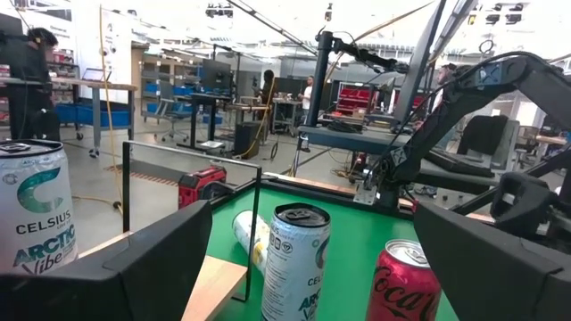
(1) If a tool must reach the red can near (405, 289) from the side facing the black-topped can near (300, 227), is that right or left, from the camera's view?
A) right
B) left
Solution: B)
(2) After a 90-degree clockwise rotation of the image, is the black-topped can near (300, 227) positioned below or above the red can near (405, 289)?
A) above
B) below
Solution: A)
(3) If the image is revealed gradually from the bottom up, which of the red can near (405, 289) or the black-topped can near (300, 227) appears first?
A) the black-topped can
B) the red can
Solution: B)
